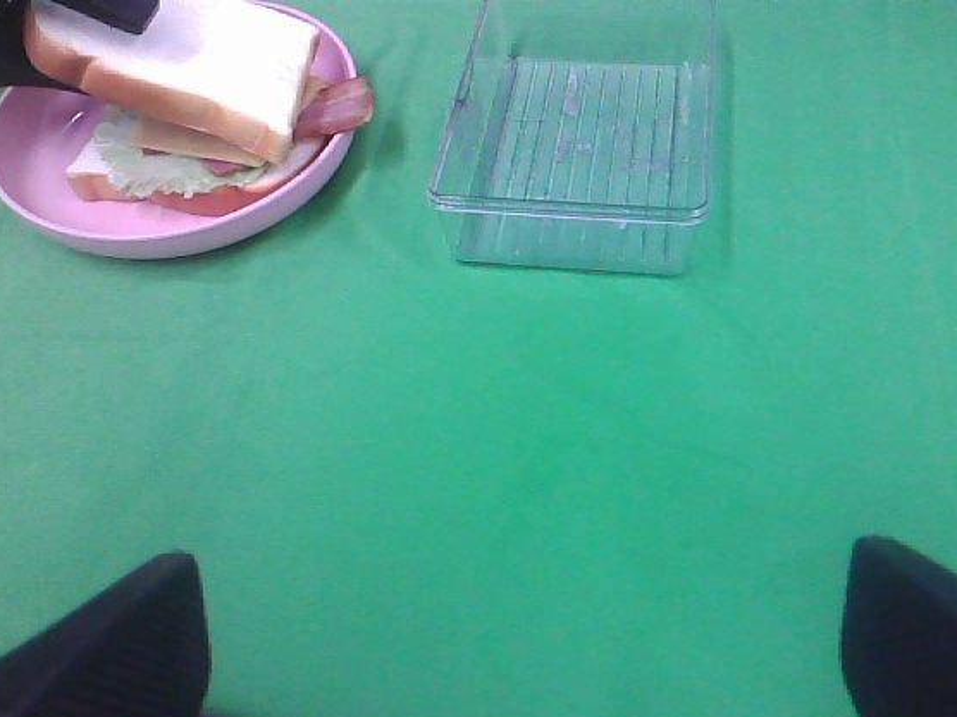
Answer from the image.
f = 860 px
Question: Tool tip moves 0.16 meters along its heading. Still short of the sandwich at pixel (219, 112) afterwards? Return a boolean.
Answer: true

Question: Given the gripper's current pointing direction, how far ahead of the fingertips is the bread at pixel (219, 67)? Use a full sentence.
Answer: Measured along the approach axis, the fingertips are short of the bread at pixel (219, 67) by 13.8 inches.

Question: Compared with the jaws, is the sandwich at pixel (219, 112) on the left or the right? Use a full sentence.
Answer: To grasp the sandwich at pixel (219, 112), the jaws have to slide left.

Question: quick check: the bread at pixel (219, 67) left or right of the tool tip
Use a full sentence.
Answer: The bread at pixel (219, 67) is positioned to the gripper's left.

